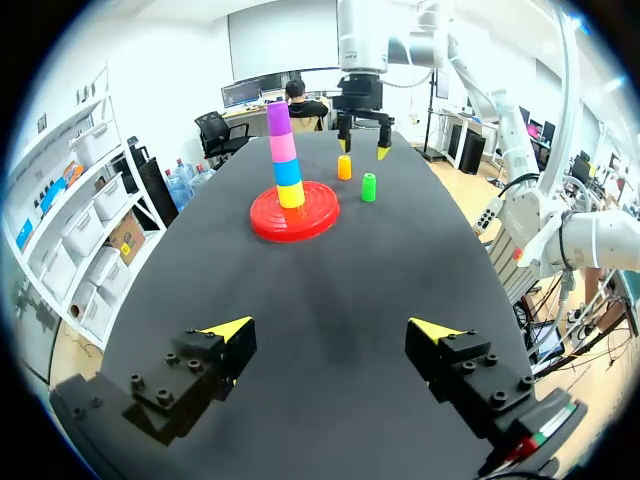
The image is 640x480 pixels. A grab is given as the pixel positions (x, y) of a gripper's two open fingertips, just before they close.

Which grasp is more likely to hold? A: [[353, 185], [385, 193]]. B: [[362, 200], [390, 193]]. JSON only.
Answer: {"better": "A", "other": "misses"}

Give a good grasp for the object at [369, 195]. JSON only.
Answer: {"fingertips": [[357, 188], [380, 190]]}

